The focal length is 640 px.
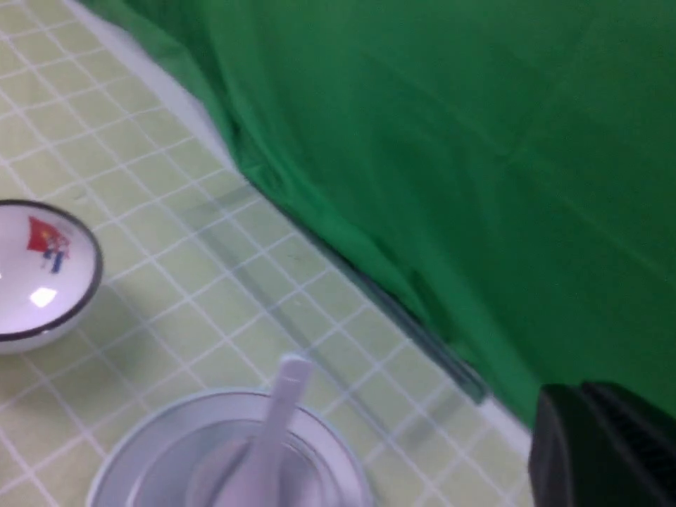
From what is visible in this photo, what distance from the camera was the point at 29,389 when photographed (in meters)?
0.386

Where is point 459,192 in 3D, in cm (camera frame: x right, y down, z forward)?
(8.6, -4.3, 45.1)

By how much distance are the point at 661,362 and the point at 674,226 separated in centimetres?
10.6

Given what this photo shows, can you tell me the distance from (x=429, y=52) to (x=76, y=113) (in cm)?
29.5

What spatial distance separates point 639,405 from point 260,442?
323 millimetres

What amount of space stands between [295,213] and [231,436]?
195mm

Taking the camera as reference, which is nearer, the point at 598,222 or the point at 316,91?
the point at 598,222

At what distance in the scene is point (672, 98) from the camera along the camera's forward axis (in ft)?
1.007

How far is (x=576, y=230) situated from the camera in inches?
15.38

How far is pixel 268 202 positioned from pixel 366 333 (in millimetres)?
138

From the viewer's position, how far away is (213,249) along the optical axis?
47.7cm

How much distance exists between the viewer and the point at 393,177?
1.635ft

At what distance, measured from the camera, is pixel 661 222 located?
34.6 cm

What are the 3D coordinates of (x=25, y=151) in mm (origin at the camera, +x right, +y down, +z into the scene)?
(-237, -77, 486)

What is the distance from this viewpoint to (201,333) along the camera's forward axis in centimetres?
43.5

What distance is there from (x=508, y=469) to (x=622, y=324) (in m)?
0.125

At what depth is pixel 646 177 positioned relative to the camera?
33.7 cm

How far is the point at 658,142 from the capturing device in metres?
0.322

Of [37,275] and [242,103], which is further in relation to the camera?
[242,103]

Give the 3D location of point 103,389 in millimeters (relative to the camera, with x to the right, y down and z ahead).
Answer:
(-145, 85, 397)
